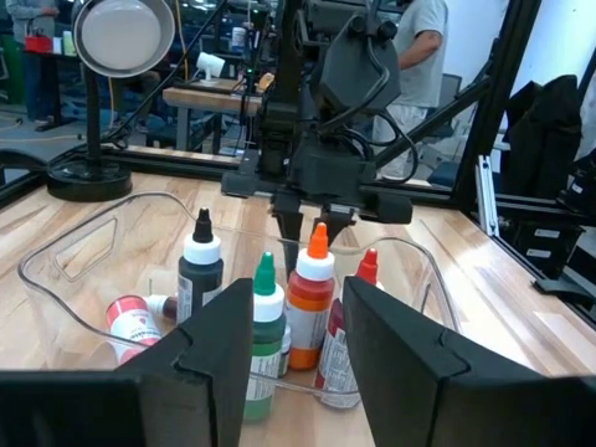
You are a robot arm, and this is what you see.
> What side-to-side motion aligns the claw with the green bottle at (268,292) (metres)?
0.008 left
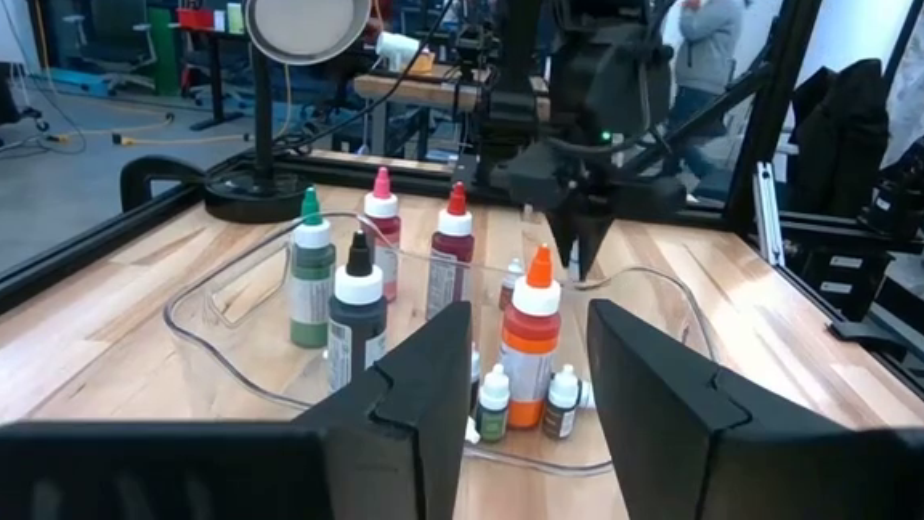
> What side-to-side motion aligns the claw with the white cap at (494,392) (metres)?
0.006 left
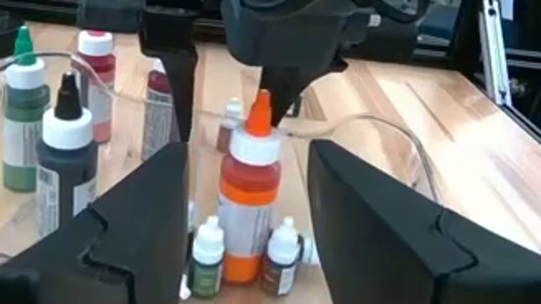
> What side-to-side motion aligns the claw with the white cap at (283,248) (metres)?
0.037 right
